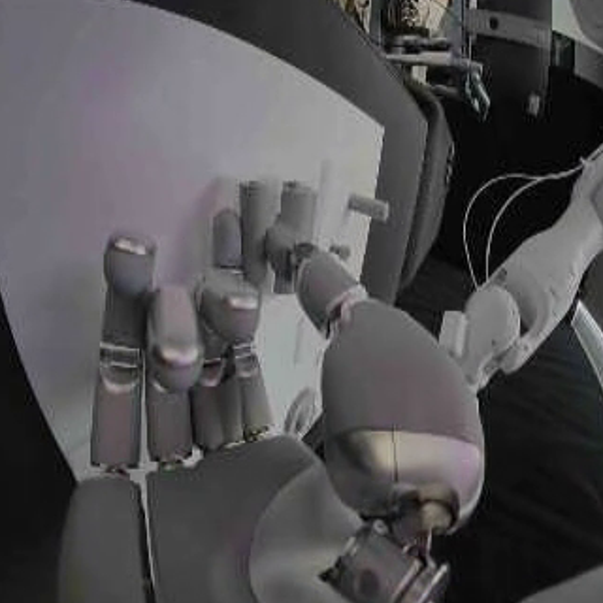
Which has the larger depth value, point x=129, y=97 or point x=302, y=204?
=> Point x=302, y=204 is the farther one.
From the camera, how far is point x=106, y=155, in m?
=> Its depth is about 0.074m.
From the camera's point of view, which is nearer: point x=319, y=221 or point x=144, y=55?
=> Going with point x=144, y=55.
Has point x=142, y=117 got more than 0.061m of space between it and the camera?
=> Yep
Estimate depth: point x=313, y=81. Answer in m.
=> About 0.157m from the camera.
Please estimate how far point x=106, y=155 lies from point x=319, y=221. Answer in m.
=> Around 0.169m.
